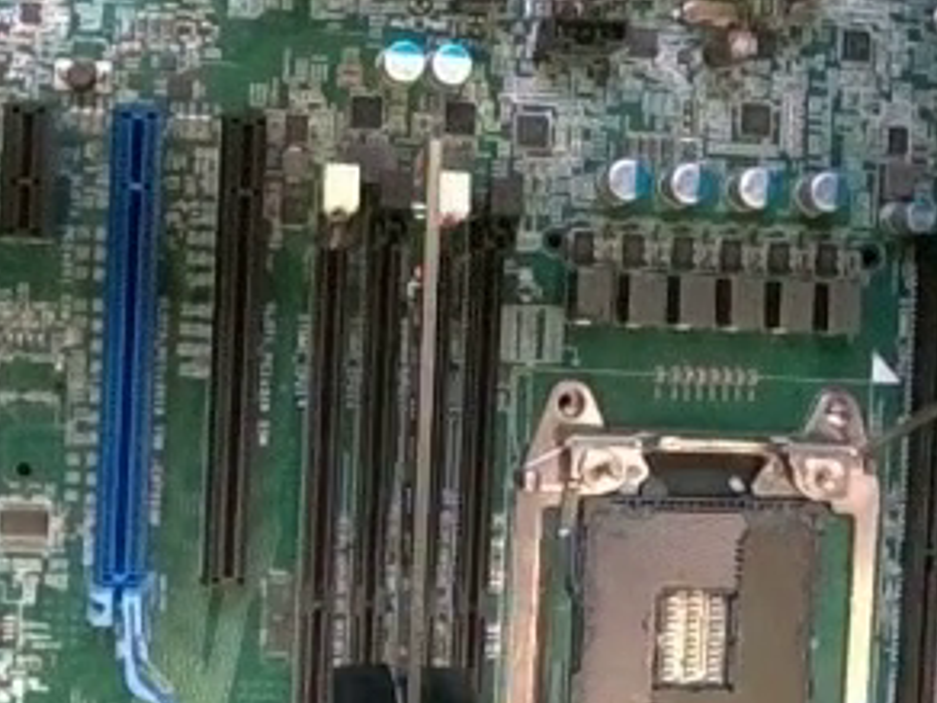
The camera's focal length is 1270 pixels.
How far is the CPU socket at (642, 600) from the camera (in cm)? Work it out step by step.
Physical size ≈ 7.7 cm
Opposite edges: (508, 596), (874, 609)
Apparent size = √((874 − 508)² + (609 − 596)²) = 366 px
Depth = focal length × physical size / apparent size = 1270 × 7.7 / 366 = 26.7 cm
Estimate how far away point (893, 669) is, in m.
0.26
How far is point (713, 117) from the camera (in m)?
0.26
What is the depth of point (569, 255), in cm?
25.3
